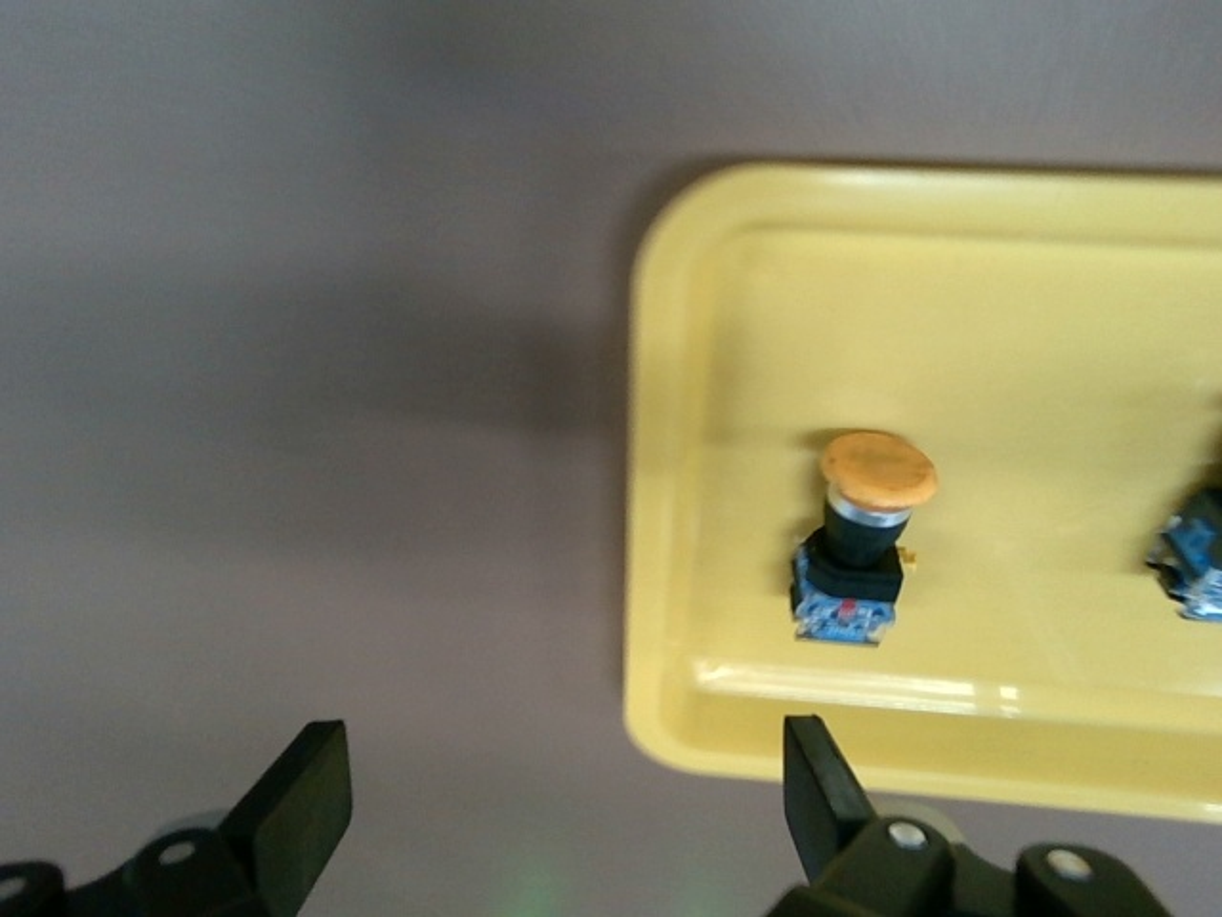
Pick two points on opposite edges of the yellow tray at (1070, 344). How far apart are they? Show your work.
Physical span: about 20.3 cm
Edge pixels: (626, 484), (1182, 499)
Apparent span = sqrt((1182 - 626)^2 + (499 - 484)^2) = 556 px
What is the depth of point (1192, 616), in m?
0.260
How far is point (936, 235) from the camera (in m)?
0.225
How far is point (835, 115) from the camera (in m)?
0.210
